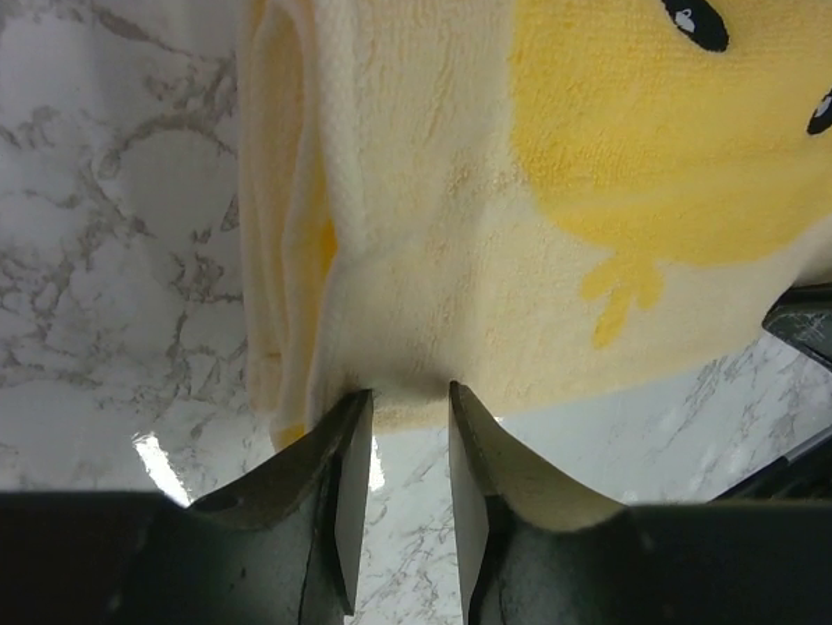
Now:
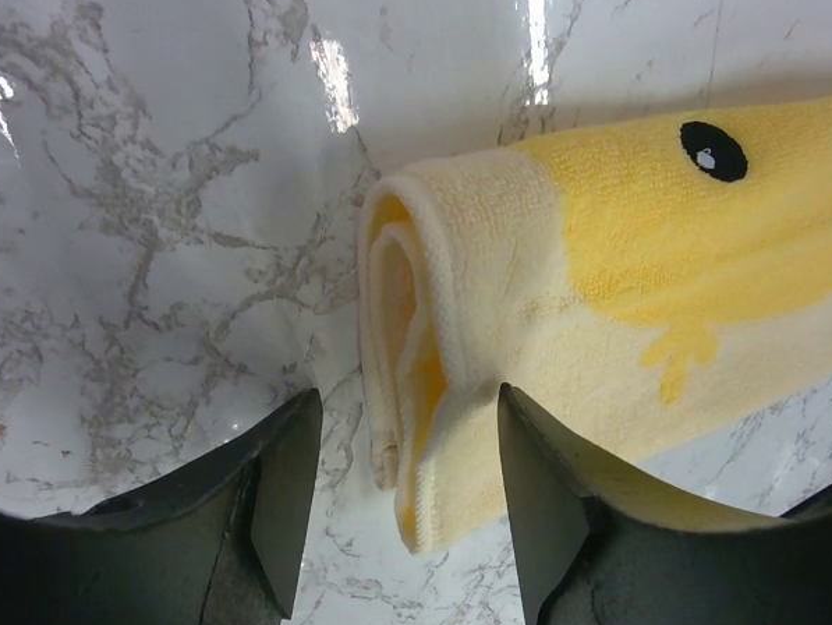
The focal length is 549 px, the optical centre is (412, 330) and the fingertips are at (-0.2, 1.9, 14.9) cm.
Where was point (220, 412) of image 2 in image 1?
[106, 284]
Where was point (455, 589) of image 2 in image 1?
[391, 553]
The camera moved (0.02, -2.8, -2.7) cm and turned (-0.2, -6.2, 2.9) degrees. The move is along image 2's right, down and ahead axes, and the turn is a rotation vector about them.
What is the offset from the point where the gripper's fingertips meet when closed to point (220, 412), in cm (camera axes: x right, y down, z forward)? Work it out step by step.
Same point in image 1: (106, 284)
Lens distortion: small
Without the rotation = (106, 284) rotated by (0.2, 6.2, -2.9) degrees = (178, 298)
Disparity in y = 298 - 412 = -114 px
Pixels from centre = 298 - 330 = -32 px
Depth = (focal length * move down - pixels from centre * move ahead) / disparity = (549 * (-2.8) - (-32) * (-2.7)) / (-114) = (-1537.2 - 86.4) / (-114) = -1623.6 / (-114) = 14.2 cm
Right of the camera = (x - centre x) * depth / focal length = (220 - 412) * 14.2 / 549 = -5.0 cm
Down from the camera = (y - centre y) * depth / focal length = (412 - 330) * 14.2 / 549 = 2.1 cm
From the fingertips = (right, down, depth) - fingertips = (-5.0, 2.1, 14.2) - (-0.2, 1.9, 14.9) = (-4.8, 0.2, -0.7) cm
Would the fingertips close on that exact spot? maybe
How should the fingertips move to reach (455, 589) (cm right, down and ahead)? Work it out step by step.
Same point in image 1: (391, 553)
Lens distortion: small
Without the rotation = (391, 553) rotated by (0.2, 6.2, -2.9) degrees = (462, 551)
Disparity in y = 551 - 589 = -38 px
Pixels from centre = 551 - 330 = 221 px
Depth = (focal length * move down - pixels from centre * move ahead) / disparity = (549 * (-2.8) - 221 * (-2.7)) / (-38) = (-1537.2 - (-596.7)) / (-38) = -940.5 / (-38) = 24.8 cm
Right of the camera = (x - centre x) * depth / focal length = (455 - 412) * 24.8 / 549 = 1.9 cm
Down from the camera = (y - centre y) * depth / focal length = (589 - 330) * 24.8 / 549 = 11.7 cm
From the fingertips = (right, down, depth) - fingertips = (1.9, 11.7, 24.8) - (-0.2, 1.9, 14.9) = (2.1, 9.8, 9.9) cm
Would the fingertips close on that exact spot? no
